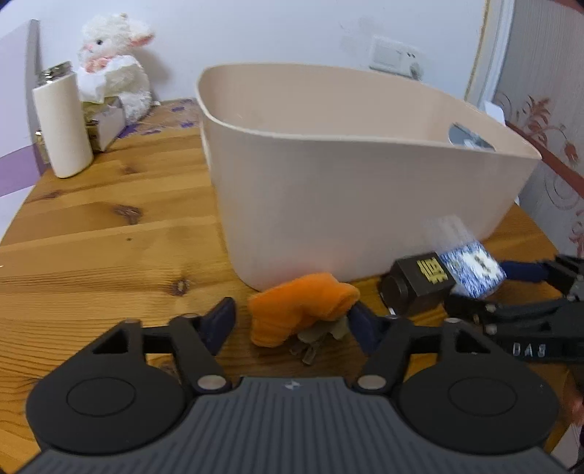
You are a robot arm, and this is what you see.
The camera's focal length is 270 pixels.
Which one is more in the foreground, the orange toy at 302,306 or the surface at 78,149?
Answer: the orange toy at 302,306
how far away is the surface at 499,133 from the camera in this shot
Answer: 21.9 cm
For this image, is the surface at 240,266 less than 7 cm away from the camera? Write 1 for yes and 0 for no.
Answer: 0
Between the surface at 226,107 and the surface at 218,425, which is further from where the shot was taken?
Answer: the surface at 226,107
how far the orange toy at 302,306 from the surface at 240,266
Answer: 4.9 cm
Which is nearest the camera out of the surface at 273,271 and the surface at 215,100?
Answer: the surface at 273,271
